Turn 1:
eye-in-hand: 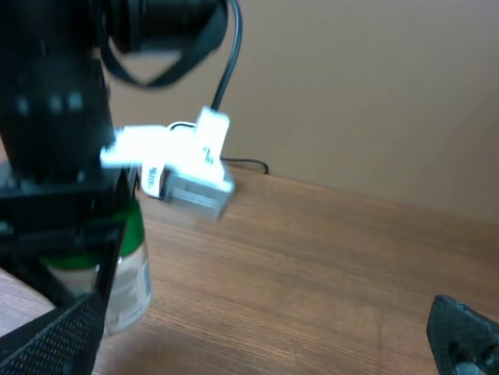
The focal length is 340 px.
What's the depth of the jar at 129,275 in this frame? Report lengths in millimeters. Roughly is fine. 220 millimeters
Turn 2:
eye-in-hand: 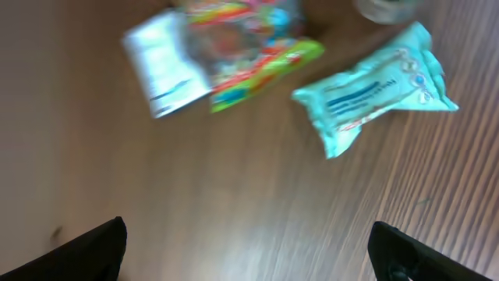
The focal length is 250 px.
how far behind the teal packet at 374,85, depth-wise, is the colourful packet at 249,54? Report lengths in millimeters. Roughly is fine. 42 millimeters
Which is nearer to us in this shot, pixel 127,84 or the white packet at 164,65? The white packet at 164,65
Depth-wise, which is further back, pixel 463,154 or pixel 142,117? Pixel 142,117
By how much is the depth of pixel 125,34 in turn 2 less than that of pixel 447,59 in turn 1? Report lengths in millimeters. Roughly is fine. 116 millimeters
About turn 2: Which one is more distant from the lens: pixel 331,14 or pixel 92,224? Pixel 92,224
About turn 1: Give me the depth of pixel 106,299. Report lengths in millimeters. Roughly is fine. 205 millimeters
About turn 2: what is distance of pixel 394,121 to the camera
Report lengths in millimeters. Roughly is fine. 266 millimeters
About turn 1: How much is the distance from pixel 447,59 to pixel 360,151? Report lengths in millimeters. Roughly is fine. 191 millimeters
